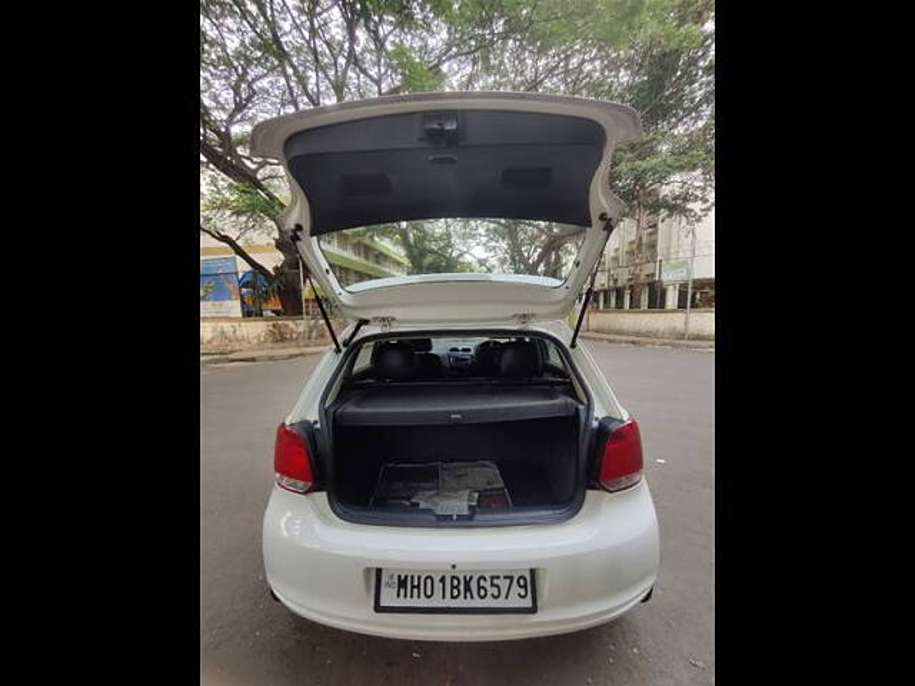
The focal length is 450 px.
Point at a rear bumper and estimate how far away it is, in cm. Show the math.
Pixel: (558, 559)
Edges: (266, 568), (658, 562)
Size in the image = √((658 − 266)² + (568 − 562)²) = 392 px
Actual size ≈ 115.7 cm
Depth = focal length × actual size / size in the image = 450 × 115.7 / 392 = 132.8 cm
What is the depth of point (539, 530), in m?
1.36
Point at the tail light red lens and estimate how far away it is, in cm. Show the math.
Pixel: (622, 458)
Edges: (614, 490), (631, 419)
Size in the image = √((631 − 614)² + (490 − 419)²) = 73 px
Actual size ≈ 24.0 cm
Depth = focal length × actual size / size in the image = 450 × 24.0 / 73 = 147.9 cm
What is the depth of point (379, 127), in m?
1.37
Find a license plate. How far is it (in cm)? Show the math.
Pixel: (456, 592)
Edges: (375, 590), (536, 592)
Size in the image = √((536 − 375)² + (592 − 590)²) = 161 px
Actual size ≈ 47.1 cm
Depth = focal length × actual size / size in the image = 450 × 47.1 / 161 = 131.6 cm
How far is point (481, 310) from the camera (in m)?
1.78
